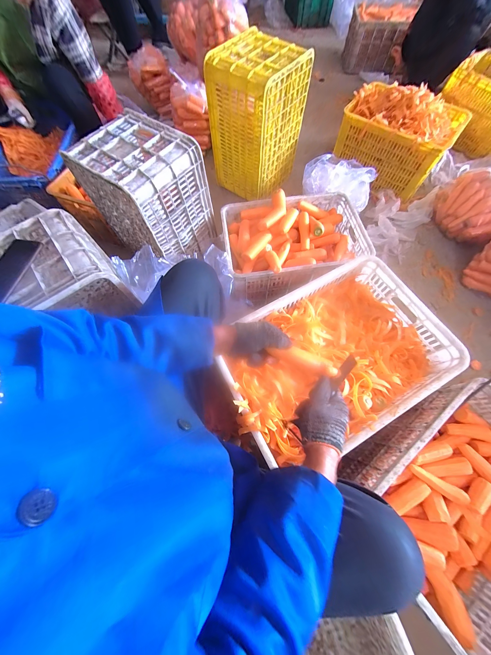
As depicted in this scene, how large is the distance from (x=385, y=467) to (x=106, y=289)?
3.469 ft

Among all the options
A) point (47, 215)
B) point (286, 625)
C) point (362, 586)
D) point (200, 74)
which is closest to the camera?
point (286, 625)

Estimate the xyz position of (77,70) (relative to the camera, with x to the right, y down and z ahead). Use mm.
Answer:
(-791, -1207, 1046)

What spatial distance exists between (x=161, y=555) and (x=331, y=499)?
0.242 meters

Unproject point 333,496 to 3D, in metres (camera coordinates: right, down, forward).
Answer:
(0.124, 0.239, 0.315)

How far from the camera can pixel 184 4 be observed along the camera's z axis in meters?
1.212

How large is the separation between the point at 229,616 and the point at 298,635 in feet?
0.257

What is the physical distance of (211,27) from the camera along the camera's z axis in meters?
1.136

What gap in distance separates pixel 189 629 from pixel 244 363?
49.9 cm

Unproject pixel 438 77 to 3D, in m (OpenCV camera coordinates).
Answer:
(1.273, -1.646, 1.464)

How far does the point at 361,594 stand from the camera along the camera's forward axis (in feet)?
1.004

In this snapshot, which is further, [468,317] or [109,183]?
[468,317]

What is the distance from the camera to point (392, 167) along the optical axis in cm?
118.3

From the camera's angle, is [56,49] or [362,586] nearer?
[362,586]

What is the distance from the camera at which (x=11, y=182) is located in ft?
3.231

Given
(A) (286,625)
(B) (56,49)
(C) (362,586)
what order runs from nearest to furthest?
(A) (286,625) → (C) (362,586) → (B) (56,49)

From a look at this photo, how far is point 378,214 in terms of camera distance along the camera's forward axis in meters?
1.227

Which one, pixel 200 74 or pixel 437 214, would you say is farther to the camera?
pixel 200 74

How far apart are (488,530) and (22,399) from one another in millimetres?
958

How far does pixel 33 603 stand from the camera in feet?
0.390

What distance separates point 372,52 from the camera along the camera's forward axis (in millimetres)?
1775

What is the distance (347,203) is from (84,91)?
1.425 m

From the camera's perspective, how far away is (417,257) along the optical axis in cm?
114.9
